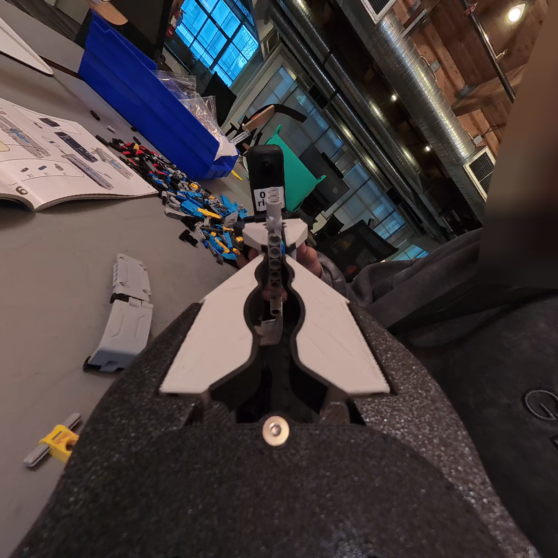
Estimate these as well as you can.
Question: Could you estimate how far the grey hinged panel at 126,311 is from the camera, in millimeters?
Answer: Its depth is about 152 mm.

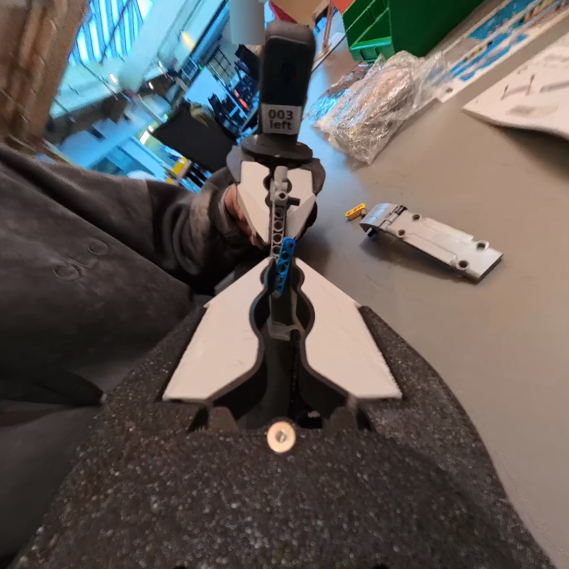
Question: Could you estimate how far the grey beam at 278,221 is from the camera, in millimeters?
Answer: Its depth is about 156 mm.

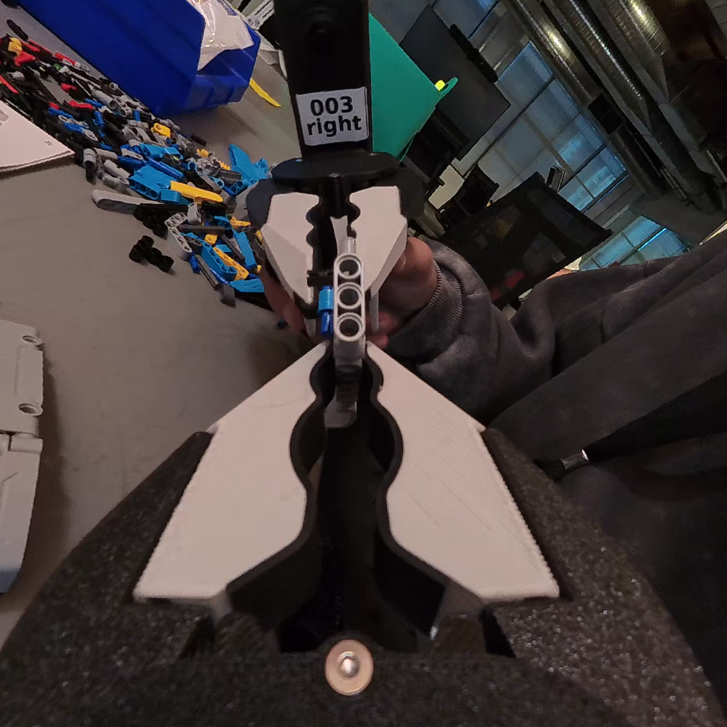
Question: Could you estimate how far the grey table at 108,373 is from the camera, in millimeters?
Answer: Its depth is about 202 mm.

